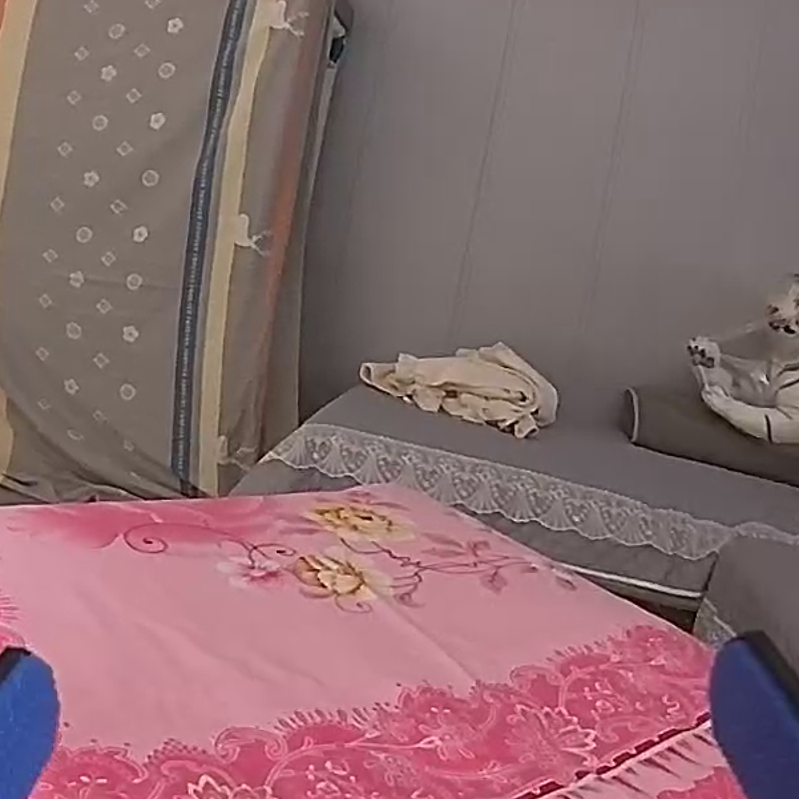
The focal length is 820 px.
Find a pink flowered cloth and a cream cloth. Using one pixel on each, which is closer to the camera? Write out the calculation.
Pink flowered cloth: pixel (274, 715), depth ~ 48.4 cm
Cream cloth: pixel (475, 383), depth ~ 212.9 cm
Compare the depths: 48.4 < 212.9
Closer to the camera: pink flowered cloth
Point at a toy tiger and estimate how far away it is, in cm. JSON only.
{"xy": [793, 370], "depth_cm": 221.7}
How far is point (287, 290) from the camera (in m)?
2.237
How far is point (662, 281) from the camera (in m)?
2.434
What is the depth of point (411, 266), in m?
2.542
